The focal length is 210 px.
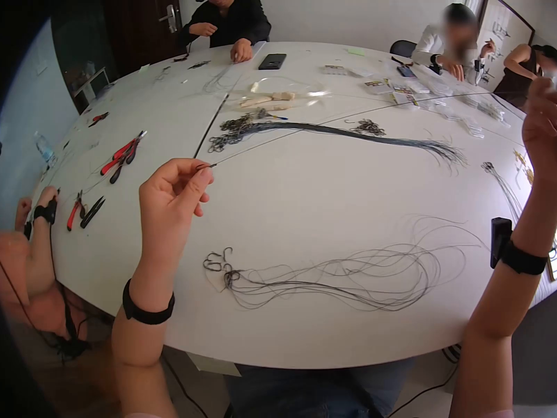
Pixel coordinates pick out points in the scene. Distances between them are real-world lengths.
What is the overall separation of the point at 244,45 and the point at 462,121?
81.6cm

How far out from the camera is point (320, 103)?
1.579 feet

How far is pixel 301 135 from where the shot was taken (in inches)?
16.11

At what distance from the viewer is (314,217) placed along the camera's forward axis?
0.301 m

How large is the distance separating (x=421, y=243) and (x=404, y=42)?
1619 millimetres

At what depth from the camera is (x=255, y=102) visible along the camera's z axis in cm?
49.3

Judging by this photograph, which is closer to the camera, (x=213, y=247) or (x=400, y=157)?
(x=213, y=247)

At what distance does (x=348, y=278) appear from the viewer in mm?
261

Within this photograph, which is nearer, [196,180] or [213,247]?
[196,180]

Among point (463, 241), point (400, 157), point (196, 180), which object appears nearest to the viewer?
point (196, 180)

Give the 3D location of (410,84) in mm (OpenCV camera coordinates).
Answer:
(422, -428, 526)

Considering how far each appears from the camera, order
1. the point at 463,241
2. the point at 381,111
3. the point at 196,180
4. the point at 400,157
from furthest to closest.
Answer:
the point at 381,111 > the point at 400,157 > the point at 463,241 > the point at 196,180

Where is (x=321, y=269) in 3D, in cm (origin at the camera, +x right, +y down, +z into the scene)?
(5.5, 8.0, 27.2)

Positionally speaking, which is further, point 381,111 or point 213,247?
point 381,111

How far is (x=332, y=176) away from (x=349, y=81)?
1.389ft

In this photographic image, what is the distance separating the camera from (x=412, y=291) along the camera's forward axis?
23.9cm

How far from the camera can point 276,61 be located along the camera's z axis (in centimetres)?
65.9

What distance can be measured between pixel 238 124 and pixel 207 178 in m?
0.277

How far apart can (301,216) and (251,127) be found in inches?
9.67

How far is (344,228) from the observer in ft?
0.960

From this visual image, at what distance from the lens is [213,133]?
0.447 m

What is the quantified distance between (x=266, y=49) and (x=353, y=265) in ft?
3.121

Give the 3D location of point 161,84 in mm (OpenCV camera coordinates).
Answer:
(-528, -521, 704)
